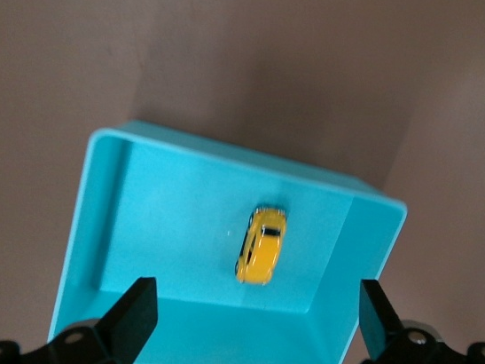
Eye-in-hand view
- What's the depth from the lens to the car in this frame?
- 42.0 centimeters
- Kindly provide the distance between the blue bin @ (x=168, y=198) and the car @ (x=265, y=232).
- 12.3 centimeters
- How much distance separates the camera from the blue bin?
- 40.7 centimeters
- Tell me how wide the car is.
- 4.7 centimeters
